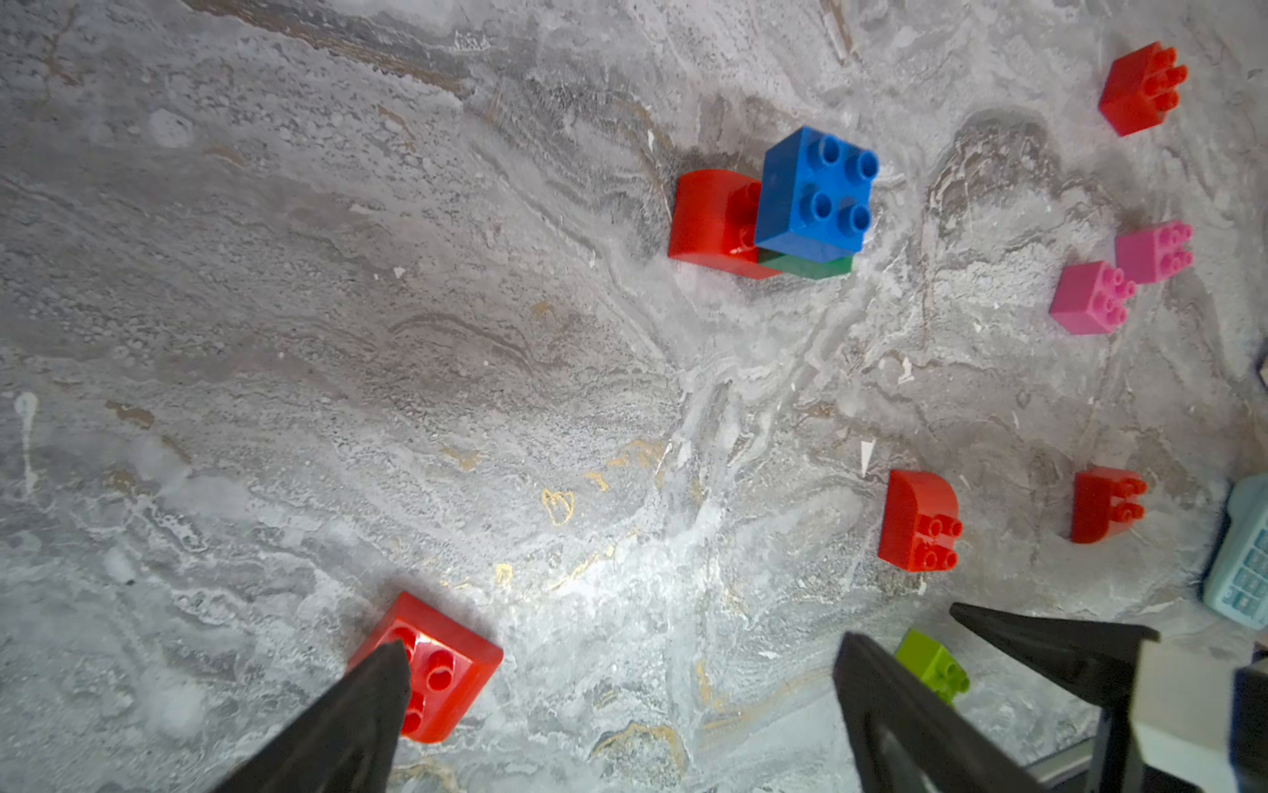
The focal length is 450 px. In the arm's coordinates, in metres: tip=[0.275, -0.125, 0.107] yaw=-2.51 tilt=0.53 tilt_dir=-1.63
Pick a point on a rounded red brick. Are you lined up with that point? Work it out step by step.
Rounded red brick: at (718, 223)
Spot straight below the gripper: (543, 521)
Error right in the picture ≈ 0.065 m
Error up in the picture ≈ 0.111 m
Picture right, in the arm's axes = (cos(yaw), sin(yaw)) = (cos(-2.51), sin(-2.51)) = (-0.807, -0.590)
Picture up, in the arm's axes = (-sin(yaw), cos(yaw)) = (0.590, -0.807)
Move = error right · picture right + error up · picture up = 0.065 · (-0.807, -0.590) + 0.111 · (0.590, -0.807) = (0.013, -0.128) m
Target = tip + move = (0.275, -0.125) + (0.013, -0.128) = (0.288, -0.253) m
Length of the move = √(0.013² + (-0.128)²) = 0.129 m
Lined up (within 0.02 m)? 0.129 ≥ 0.02, so no
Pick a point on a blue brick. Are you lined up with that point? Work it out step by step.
Blue brick: at (817, 193)
Spot straight below the gripper: (543, 521)
Error right in the picture ≈ 0.076 m
Error up in the picture ≈ 0.109 m
Picture right, in the arm's axes = (cos(yaw), sin(yaw)) = (cos(-2.51), sin(-2.51)) = (-0.807, -0.590)
Picture up, in the arm's axes = (-sin(yaw), cos(yaw)) = (0.590, -0.807)
Move = error right · picture right + error up · picture up = 0.076 · (-0.807, -0.590) + 0.109 · (0.590, -0.807) = (0.003, -0.133) m
Target = tip + move = (0.275, -0.125) + (0.003, -0.133) = (0.278, -0.258) m
Length of the move = √(0.003² + (-0.133)²) = 0.133 m
Lined up (within 0.02 m)? 0.133 ≥ 0.02, so no
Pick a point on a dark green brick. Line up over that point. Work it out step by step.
Dark green brick: at (807, 265)
Spot straight below the gripper: (543, 521)
Error right in the picture ≈ 0.099 m
Error up in the picture ≈ 0.096 m
Picture right, in the arm's axes = (cos(yaw), sin(yaw)) = (cos(-2.51), sin(-2.51)) = (-0.807, -0.590)
Picture up, in the arm's axes = (-sin(yaw), cos(yaw)) = (0.590, -0.807)
Move = error right · picture right + error up · picture up = 0.099 · (-0.807, -0.590) + 0.096 · (0.590, -0.807) = (-0.023, -0.136) m
Target = tip + move = (0.275, -0.125) + (-0.023, -0.136) = (0.252, -0.261) m
Length of the move = √((-0.023)² + (-0.136)²) = 0.138 m
Already lined up (within 0.02 m)? 0.138 ≥ 0.02, so no
